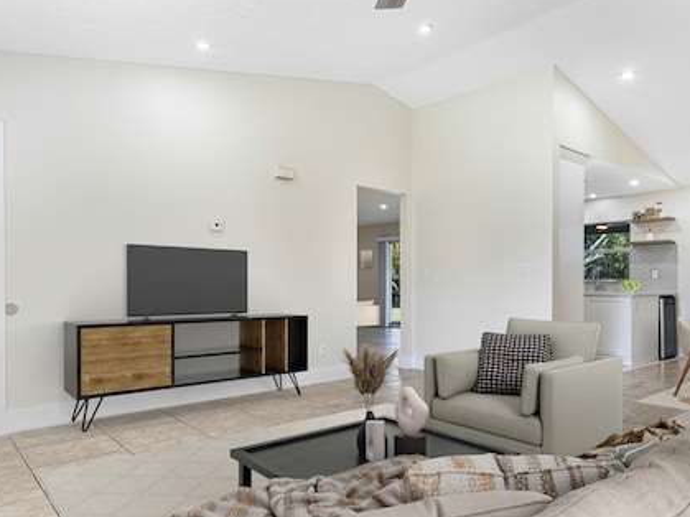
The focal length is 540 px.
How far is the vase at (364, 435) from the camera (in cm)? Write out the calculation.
Endpoints: (368, 410), (362, 463)
Real span ≈ 22.4 cm
Span in pixels = √((368 - 362)² + (463 - 410)²) = 53 px
Distance = focal length · real span / span in pixels = 540 · 22.4 / 53 = 228.2 cm
